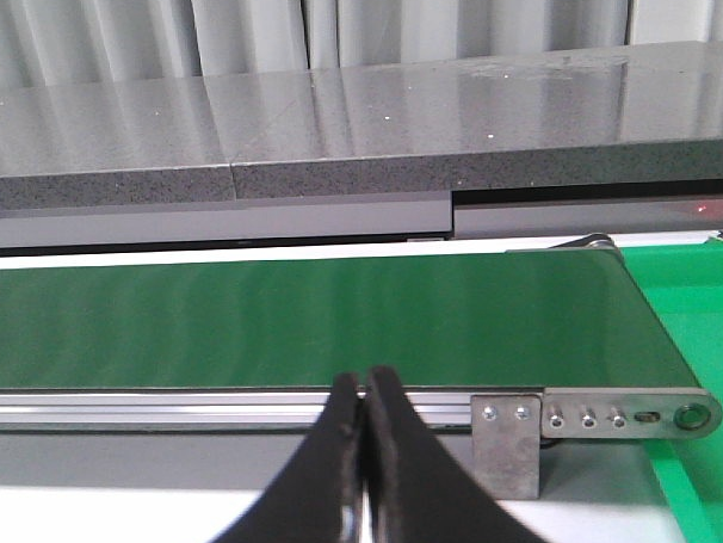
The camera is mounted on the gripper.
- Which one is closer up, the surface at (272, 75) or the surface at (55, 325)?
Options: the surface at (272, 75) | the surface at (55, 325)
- the surface at (55, 325)
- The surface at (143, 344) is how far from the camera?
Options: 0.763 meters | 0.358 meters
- 0.358 meters
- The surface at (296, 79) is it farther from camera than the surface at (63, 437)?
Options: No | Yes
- Yes
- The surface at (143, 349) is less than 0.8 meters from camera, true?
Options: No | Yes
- Yes
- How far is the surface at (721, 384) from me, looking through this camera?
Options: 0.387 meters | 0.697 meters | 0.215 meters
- 0.387 meters
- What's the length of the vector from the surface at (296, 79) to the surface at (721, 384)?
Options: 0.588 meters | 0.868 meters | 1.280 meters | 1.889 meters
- 0.868 meters
